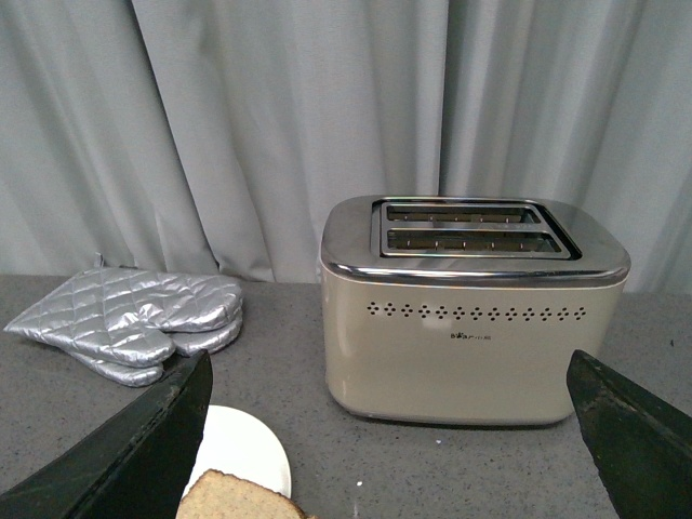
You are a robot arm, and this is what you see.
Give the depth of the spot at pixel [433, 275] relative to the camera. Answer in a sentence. I'd estimate 12.5 in.
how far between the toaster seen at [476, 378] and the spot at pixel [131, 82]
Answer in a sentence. I get 19.2 in.
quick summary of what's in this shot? A two-slot toaster sits on a speckled grey surface in front of a curtain, with quilted oven mitts to the left, a plate and a slice of bread in the foreground, and dark gripper fingers at both sides.
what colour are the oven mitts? They're shiny silver.
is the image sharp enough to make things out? Yes, it's clear and evenly lit, with the main objects in focus.
